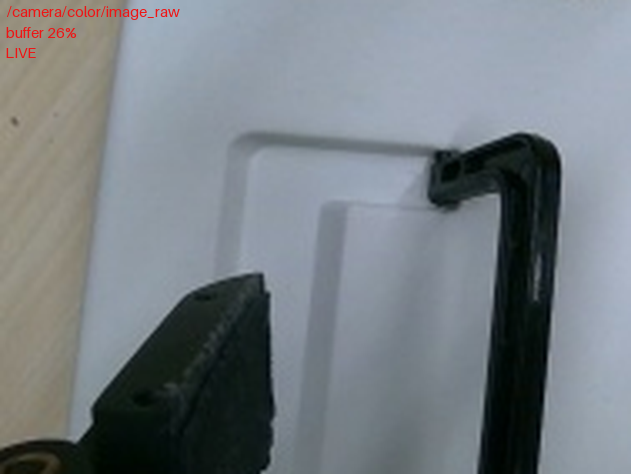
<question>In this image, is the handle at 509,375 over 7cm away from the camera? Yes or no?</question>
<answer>yes</answer>
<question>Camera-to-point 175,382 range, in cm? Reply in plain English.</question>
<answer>7.5cm, roughly.</answer>
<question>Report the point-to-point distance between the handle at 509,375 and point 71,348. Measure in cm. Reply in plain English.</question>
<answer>Estimated: 13.8cm.</answer>
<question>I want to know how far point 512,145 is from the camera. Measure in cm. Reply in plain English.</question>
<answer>Approximately 14.5cm.</answer>
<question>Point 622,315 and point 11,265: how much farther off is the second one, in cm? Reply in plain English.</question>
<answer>Depth difference is 5.6cm.</answer>
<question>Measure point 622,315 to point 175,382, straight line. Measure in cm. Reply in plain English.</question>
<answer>About 13.2cm apart.</answer>
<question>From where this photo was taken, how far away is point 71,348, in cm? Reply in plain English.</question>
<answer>Maybe 22.1cm.</answer>
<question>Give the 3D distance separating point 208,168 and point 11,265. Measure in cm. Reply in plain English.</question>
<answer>approx 7.5cm</answer>
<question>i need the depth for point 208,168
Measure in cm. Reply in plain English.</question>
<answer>Looks like 19.2cm.</answer>
